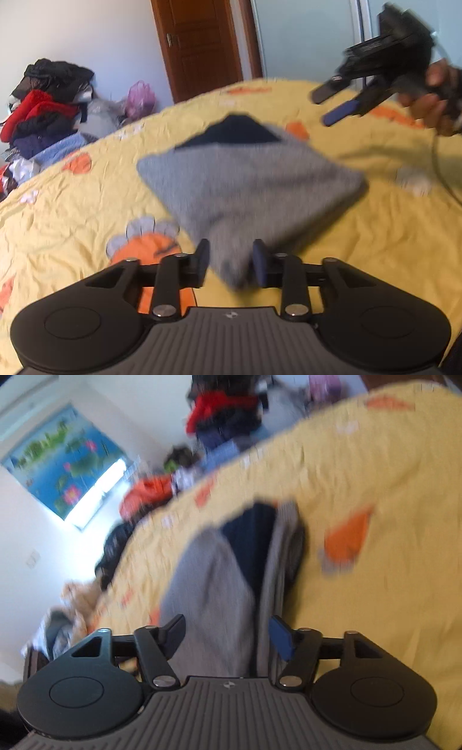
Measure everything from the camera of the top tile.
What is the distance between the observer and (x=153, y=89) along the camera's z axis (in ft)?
7.029

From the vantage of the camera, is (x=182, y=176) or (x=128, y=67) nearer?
(x=182, y=176)

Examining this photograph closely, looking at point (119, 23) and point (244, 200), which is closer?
point (244, 200)

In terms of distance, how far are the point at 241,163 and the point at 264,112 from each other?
0.304 meters

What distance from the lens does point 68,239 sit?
26.2cm

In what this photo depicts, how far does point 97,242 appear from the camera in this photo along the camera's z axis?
0.251 m

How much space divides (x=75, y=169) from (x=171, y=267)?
51.0 cm

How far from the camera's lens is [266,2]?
3.396ft

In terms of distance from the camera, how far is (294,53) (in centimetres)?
112.7

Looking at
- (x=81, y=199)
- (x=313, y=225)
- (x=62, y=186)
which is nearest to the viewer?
(x=313, y=225)

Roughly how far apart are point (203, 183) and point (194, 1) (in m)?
2.606

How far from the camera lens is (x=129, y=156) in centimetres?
46.3

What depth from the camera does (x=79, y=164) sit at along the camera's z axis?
0.466m

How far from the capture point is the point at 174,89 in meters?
2.217

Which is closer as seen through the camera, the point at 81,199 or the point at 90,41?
the point at 81,199

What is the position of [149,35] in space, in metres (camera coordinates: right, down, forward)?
(-0.841, -1.581, 1.843)

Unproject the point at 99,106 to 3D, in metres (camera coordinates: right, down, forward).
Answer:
(-1.091, -0.681, 1.562)

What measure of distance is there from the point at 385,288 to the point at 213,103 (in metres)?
0.693

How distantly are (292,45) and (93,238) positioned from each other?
53.41 inches

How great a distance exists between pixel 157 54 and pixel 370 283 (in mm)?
2543

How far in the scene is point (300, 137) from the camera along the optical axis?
1.259 ft

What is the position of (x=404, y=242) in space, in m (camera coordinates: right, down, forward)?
(0.178, 0.056, 0.175)

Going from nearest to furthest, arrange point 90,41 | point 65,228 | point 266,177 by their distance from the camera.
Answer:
point 266,177, point 65,228, point 90,41
